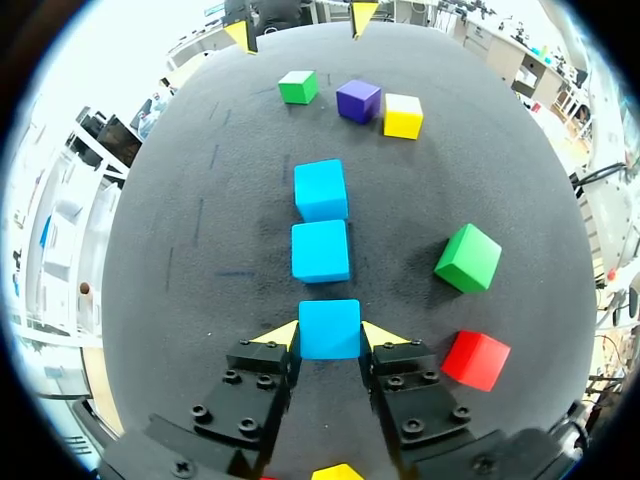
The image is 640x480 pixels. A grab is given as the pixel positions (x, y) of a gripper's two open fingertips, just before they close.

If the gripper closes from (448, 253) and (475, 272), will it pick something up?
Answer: No

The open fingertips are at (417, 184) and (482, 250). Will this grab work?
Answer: No

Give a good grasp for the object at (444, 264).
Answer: [[418, 229], [499, 291]]

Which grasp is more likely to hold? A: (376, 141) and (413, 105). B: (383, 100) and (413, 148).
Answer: A

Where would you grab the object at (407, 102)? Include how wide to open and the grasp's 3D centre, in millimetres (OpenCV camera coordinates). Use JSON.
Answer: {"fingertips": [[374, 123], [423, 125]], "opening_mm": 48, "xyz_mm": [64, -110, 162]}

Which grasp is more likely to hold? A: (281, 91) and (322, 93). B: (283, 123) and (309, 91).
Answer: A

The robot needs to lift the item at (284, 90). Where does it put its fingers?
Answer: [[270, 98], [332, 86]]

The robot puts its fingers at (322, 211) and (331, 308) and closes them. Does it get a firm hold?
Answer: No

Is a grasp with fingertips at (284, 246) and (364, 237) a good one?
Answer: Yes

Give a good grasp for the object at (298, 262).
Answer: [[285, 259], [365, 254]]

